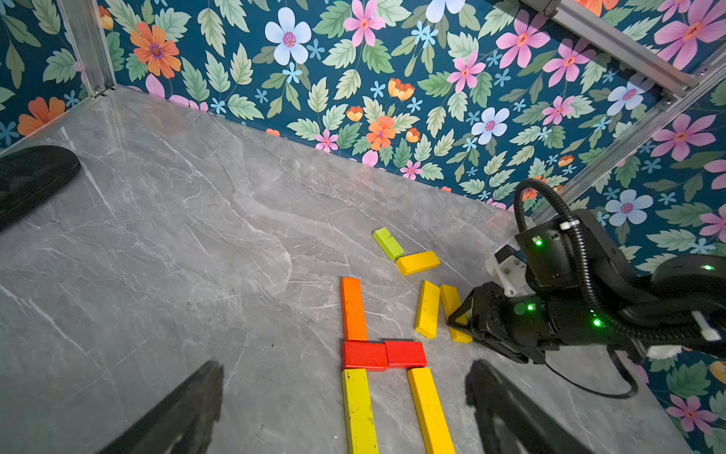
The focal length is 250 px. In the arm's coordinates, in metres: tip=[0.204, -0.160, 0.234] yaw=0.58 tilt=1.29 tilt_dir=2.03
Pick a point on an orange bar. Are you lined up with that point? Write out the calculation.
Orange bar: pixel (354, 316)
Spot straight below the gripper: (264, 453)
Offset right in the image ≈ 0.087 m
Offset up in the image ≈ 0.140 m
Image right, in the arm's axes = (cos(yaw), sin(yaw)) = (cos(0.58), sin(0.58)) = (0.836, 0.548)
Image up, in the arm's axes = (-sin(yaw), cos(yaw)) = (-0.548, 0.836)
Move = offset right · image right + offset up · image up = 0.087 · (0.836, 0.548) + 0.140 · (-0.548, 0.836) = (-0.004, 0.165) m
Target = tip + move = (0.204, -0.160) + (-0.004, 0.165) = (0.200, 0.005) m
Distance to move = √((-0.004)² + 0.165²) = 0.165 m
Lined up (within 0.02 m)? 0.165 ≥ 0.02, so no
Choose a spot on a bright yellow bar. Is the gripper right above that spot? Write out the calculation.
Bright yellow bar: pixel (427, 316)
Spot straight below the gripper: (264, 453)
Offset right in the image ≈ 0.213 m
Offset up in the image ≈ 0.163 m
Image right, in the arm's axes = (cos(yaw), sin(yaw)) = (cos(0.58), sin(0.58)) = (0.836, 0.548)
Image up, in the arm's axes = (-sin(yaw), cos(yaw)) = (-0.548, 0.836)
Move = offset right · image right + offset up · image up = 0.213 · (0.836, 0.548) + 0.163 · (-0.548, 0.836) = (0.089, 0.253) m
Target = tip + move = (0.204, -0.160) + (0.089, 0.253) = (0.293, 0.093) m
Distance to move = √(0.089² + 0.253²) = 0.268 m
Lined up (within 0.02 m)? 0.268 ≥ 0.02, so no
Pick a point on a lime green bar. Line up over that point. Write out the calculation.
Lime green bar: pixel (387, 241)
Spot straight below the gripper: (264, 453)
Offset right in the image ≈ 0.155 m
Offset up in the image ≈ 0.292 m
Image right, in the arm's axes = (cos(yaw), sin(yaw)) = (cos(0.58), sin(0.58)) = (0.836, 0.548)
Image up, in the arm's axes = (-sin(yaw), cos(yaw)) = (-0.548, 0.836)
Move = offset right · image right + offset up · image up = 0.155 · (0.836, 0.548) + 0.292 · (-0.548, 0.836) = (-0.030, 0.329) m
Target = tip + move = (0.204, -0.160) + (-0.030, 0.329) = (0.174, 0.169) m
Distance to move = √((-0.030)² + 0.329²) = 0.330 m
Lined up to begin with (within 0.02 m)? 0.330 ≥ 0.02, so no
